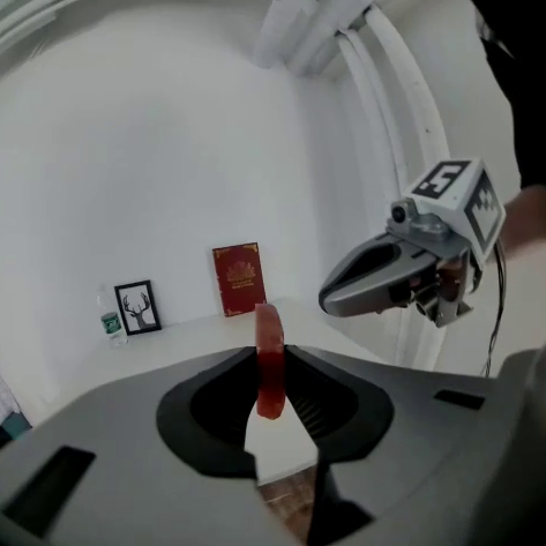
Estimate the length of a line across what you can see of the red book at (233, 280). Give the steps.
Physical size: about 17.3 cm
Opposite edges: (218, 283), (262, 276)
Apparent size = sqrt((262 - 218)^2 + (283 - 276)^2) = 45 px
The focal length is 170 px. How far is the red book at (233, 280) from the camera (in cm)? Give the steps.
Depth = focal length * physical size / apparent size = 170 * 17.3 / 45 = 65.4 cm
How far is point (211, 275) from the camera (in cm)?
67.0
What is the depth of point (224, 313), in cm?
65.8
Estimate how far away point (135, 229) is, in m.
0.57
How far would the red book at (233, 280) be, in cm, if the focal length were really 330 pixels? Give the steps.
Depth = focal length * physical size / apparent size = 330 * 17.3 / 45 = 126.9 cm
